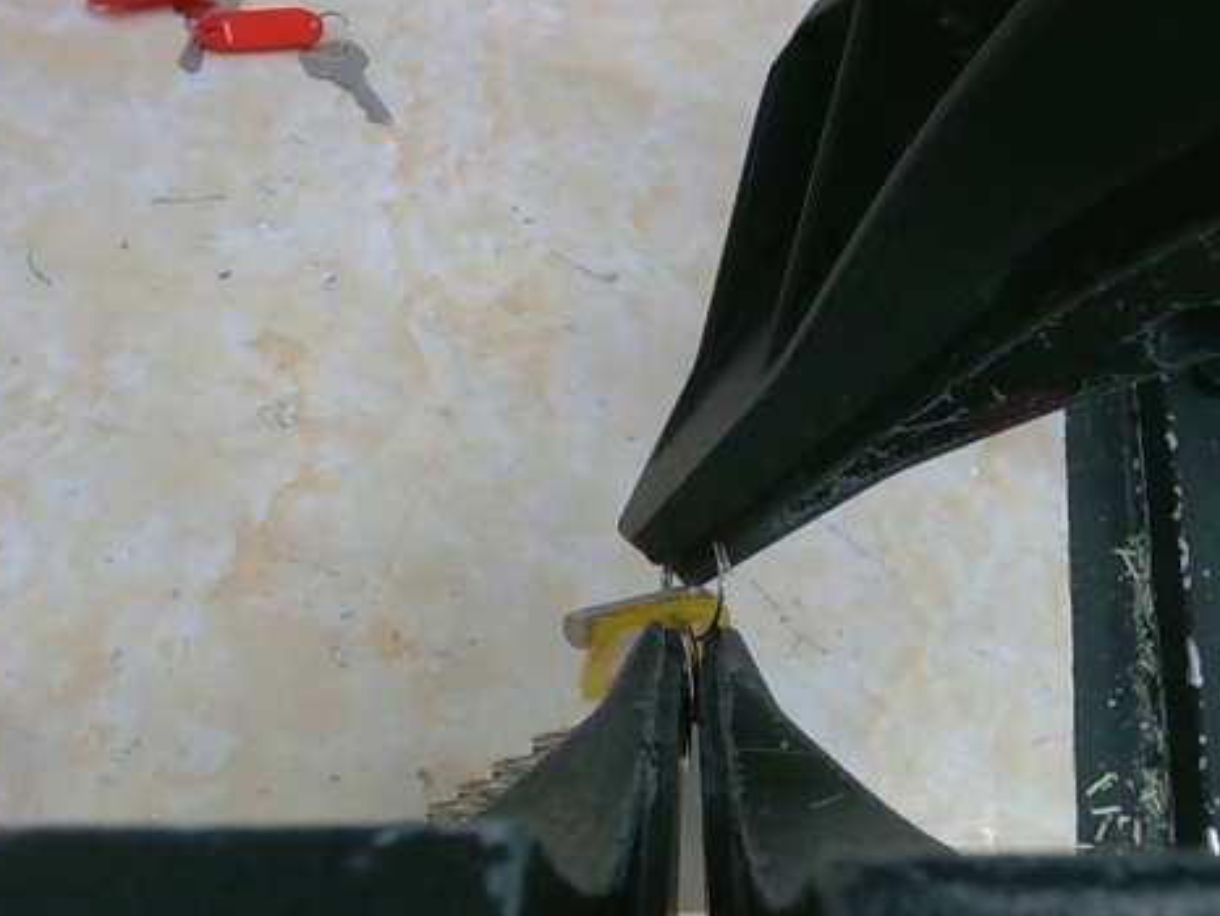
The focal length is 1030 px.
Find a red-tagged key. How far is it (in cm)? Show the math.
Pixel: (284, 24)
Edge pixels: (197, 30), (323, 30)
Span in pixels = 323 - 197 = 126 px
Real span: about 4.8 cm
Distance from the camera = focal length * real span / span in pixels = 1030 * 4.8 / 126 = 39.2 cm
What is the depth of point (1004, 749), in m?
0.31
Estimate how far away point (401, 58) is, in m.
0.42
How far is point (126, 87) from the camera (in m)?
0.38
